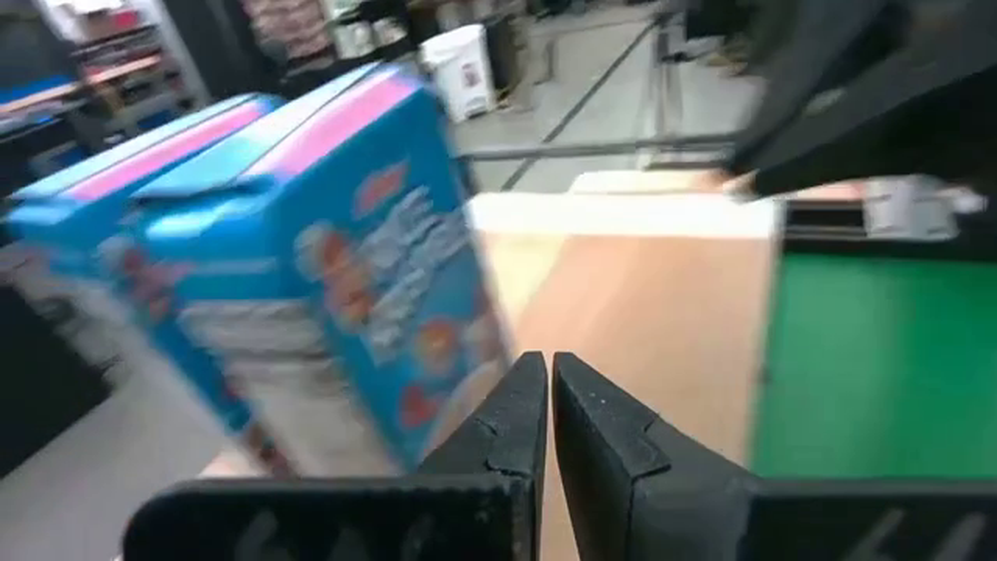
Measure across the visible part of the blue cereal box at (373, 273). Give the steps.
Real size: about 7.3 cm
Opposite edges: (217, 355), (464, 226)
Apparent size = sqrt((464 - 217)^2 + (355 - 226)^2) = 279 px
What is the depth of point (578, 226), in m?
0.29
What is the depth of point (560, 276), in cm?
25.8
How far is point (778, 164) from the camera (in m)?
0.11
